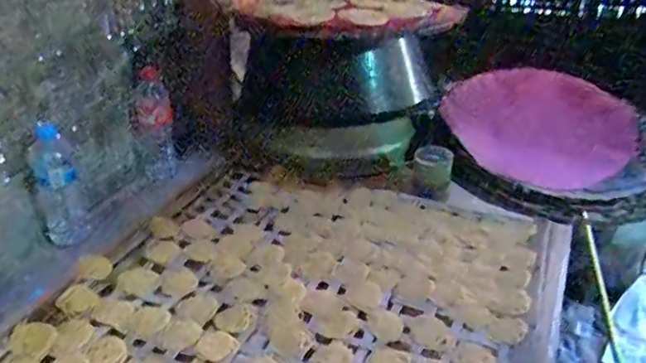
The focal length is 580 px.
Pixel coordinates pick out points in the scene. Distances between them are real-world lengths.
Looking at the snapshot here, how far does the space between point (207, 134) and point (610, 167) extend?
82.4 centimetres

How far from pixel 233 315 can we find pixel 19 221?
48.8 cm

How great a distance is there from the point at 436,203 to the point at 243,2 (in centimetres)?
62.0

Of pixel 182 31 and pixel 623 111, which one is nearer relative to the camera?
pixel 623 111

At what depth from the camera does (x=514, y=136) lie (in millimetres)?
1135

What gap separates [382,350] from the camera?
27.11 inches

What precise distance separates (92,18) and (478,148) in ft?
2.607

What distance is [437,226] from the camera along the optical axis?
0.896 meters

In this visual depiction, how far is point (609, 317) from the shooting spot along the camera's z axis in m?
1.977

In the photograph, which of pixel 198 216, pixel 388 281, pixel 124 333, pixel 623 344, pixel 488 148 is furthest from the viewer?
pixel 623 344

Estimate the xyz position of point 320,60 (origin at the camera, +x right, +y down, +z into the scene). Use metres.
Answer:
(-0.005, -0.217, 1.042)

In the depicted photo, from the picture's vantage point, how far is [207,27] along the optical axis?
1.267 metres

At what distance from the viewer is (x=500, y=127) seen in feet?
3.702

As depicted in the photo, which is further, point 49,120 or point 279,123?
point 279,123

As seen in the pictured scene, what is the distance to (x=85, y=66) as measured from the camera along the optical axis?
1.093 m

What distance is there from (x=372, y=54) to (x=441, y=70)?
167mm

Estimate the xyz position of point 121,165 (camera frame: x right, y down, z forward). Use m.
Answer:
(-0.419, -0.034, 1.206)

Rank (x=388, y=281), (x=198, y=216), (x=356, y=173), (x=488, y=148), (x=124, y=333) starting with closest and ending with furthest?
(x=124, y=333) → (x=388, y=281) → (x=198, y=216) → (x=356, y=173) → (x=488, y=148)

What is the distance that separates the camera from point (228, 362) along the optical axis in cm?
66.3

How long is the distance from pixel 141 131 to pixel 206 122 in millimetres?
136

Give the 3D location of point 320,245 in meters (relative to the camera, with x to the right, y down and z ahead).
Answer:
(-0.003, 0.097, 0.873)

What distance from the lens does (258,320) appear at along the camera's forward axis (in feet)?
2.375

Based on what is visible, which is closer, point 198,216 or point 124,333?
point 124,333
